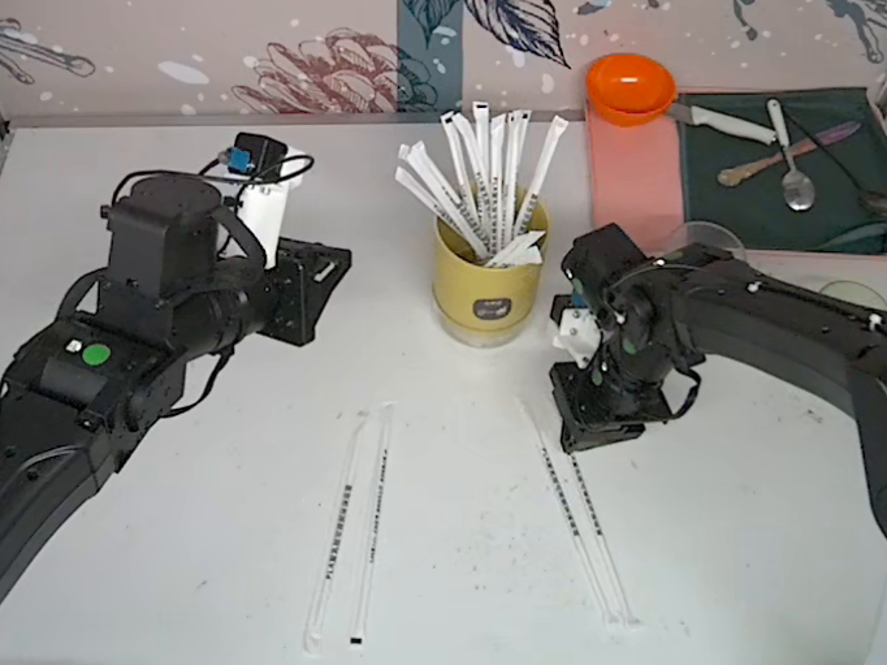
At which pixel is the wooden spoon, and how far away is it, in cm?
(728, 178), 115.0 cm
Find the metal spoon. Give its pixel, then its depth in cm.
(799, 191), 114.6 cm
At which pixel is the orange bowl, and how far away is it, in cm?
(622, 89), 119.4 cm
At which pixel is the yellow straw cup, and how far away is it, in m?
(480, 305), 0.938 m
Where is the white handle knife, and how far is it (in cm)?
(699, 113), 121.2 cm
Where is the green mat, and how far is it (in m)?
(835, 177), 1.154 m
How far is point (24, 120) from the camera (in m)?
1.256
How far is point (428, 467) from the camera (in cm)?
92.7
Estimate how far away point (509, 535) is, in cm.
88.6
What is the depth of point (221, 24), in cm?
118.2
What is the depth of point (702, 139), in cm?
120.7
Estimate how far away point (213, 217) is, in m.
0.590
